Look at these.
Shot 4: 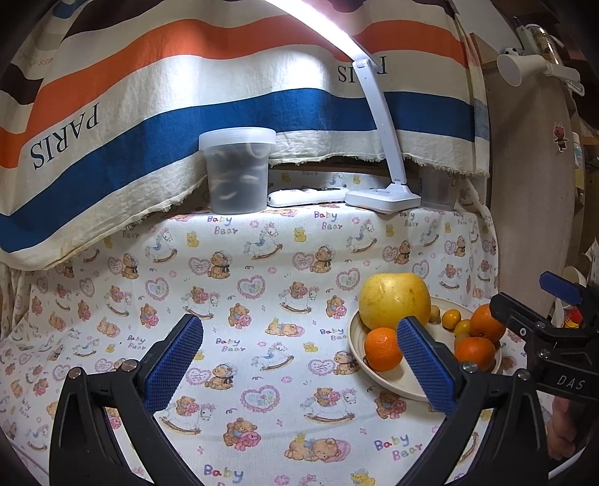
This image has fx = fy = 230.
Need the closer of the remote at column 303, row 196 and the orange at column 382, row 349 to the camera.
the orange
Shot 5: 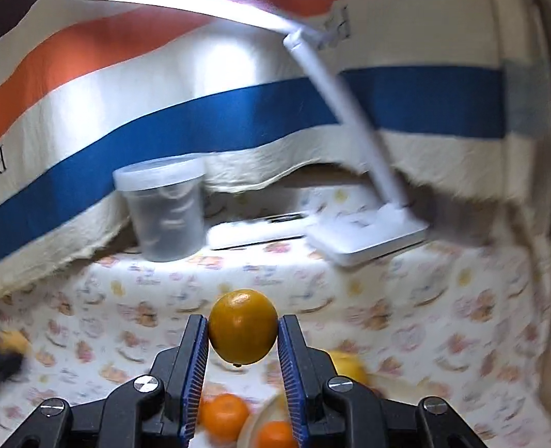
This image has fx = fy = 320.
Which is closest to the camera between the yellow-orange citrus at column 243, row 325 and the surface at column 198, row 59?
the yellow-orange citrus at column 243, row 325
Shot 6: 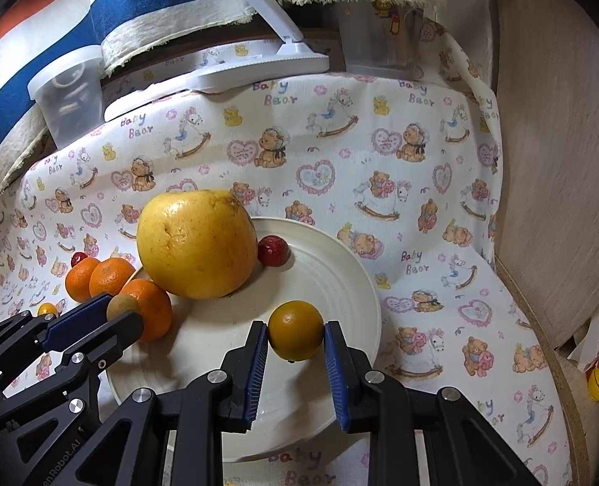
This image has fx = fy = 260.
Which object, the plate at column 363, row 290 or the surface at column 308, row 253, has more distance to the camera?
the surface at column 308, row 253
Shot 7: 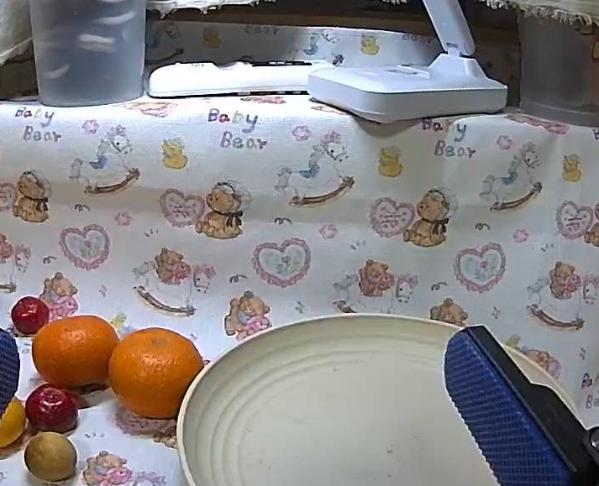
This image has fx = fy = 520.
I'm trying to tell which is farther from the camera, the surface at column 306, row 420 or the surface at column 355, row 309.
the surface at column 355, row 309
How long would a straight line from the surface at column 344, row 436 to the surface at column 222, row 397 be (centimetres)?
6cm
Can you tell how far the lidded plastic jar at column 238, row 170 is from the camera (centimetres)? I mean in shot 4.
26cm
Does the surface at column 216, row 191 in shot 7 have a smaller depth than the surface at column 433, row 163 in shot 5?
no
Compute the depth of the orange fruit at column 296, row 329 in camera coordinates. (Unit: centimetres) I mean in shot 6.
11cm
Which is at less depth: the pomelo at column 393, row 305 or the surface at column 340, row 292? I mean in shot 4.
the pomelo at column 393, row 305
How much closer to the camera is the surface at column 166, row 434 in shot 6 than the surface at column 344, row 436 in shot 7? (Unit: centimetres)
19cm
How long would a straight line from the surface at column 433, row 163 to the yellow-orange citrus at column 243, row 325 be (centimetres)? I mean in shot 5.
24cm
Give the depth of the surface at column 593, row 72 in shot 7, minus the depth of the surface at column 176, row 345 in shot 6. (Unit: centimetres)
15cm
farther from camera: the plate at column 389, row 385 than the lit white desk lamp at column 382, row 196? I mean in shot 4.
no
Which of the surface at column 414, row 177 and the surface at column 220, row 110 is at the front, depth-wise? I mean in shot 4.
the surface at column 220, row 110
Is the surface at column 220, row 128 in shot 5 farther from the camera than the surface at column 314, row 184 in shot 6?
yes
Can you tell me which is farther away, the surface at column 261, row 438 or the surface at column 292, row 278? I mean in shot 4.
the surface at column 292, row 278
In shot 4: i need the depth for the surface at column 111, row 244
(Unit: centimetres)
24cm
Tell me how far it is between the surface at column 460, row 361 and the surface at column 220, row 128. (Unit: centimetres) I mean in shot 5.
37cm
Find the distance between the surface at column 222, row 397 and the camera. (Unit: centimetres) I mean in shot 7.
26cm
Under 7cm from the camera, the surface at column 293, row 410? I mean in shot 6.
no
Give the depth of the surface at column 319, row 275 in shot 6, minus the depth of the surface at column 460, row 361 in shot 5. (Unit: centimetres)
-10cm
